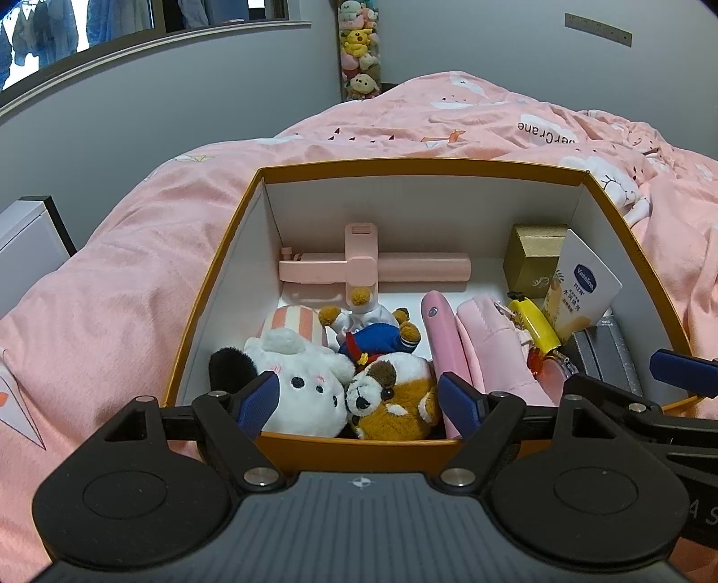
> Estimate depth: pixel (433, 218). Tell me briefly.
The depth is 301 millimetres.
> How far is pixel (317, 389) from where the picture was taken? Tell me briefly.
Roughly 194 millimetres.
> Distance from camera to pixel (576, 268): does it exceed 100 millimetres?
yes
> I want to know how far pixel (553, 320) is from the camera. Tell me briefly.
About 224 millimetres.
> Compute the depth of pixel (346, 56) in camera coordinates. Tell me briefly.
Close to 1801 millimetres.
